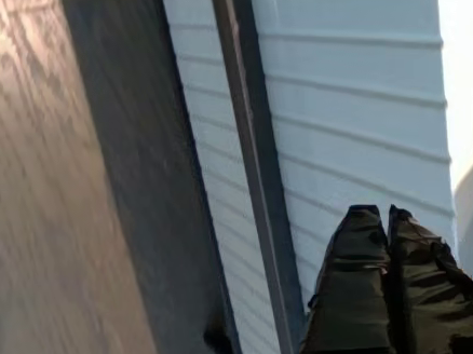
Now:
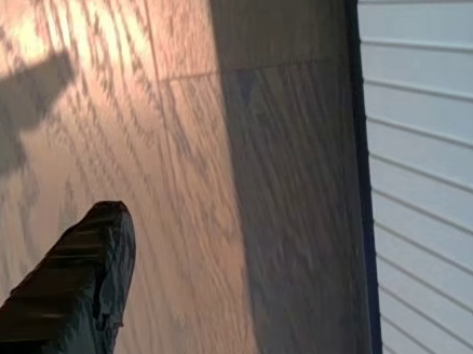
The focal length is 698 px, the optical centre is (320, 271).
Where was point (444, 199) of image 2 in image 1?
[214, 74]
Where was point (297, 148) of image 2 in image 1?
[141, 67]
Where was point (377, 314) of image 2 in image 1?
[206, 194]
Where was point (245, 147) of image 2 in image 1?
[93, 67]
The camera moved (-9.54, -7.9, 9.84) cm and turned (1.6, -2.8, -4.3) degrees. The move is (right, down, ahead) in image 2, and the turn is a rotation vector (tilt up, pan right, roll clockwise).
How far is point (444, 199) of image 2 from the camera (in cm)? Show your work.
Match in image 1: (214, 74)
Lens distortion: small
Corrected for the turn = (214, 74) rotated by (-1.6, 2.8, 4.3) degrees = (263, 90)
Shift in x = 263 - 444 = -181 px
Pixels from centre = 263 - 320 = -57 px
Depth = (focal length * move right - pixels from centre * move ahead) / shift = (698 * (-9.54) - (-57) * 9.84) / (-181) = (-6658.92 - (-560.88)) / (-181) = -6098.04 / (-181) = 33.7 cm
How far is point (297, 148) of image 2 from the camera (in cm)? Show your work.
Match in image 1: (141, 67)
Lens distortion: small
Corrected for the turn = (141, 67) rotated by (-1.6, 2.8, 4.3) degrees = (193, 79)
Shift in x = 193 - 297 = -104 px
Pixels from centre = 193 - 320 = -127 px
Depth = (focal length * move right - pixels from centre * move ahead) / shift = (698 * (-9.54) - (-127) * 9.84) / (-104) = (-6658.92 - (-1249.68)) / (-104) = -5409.24 / (-104) = 52.0 cm
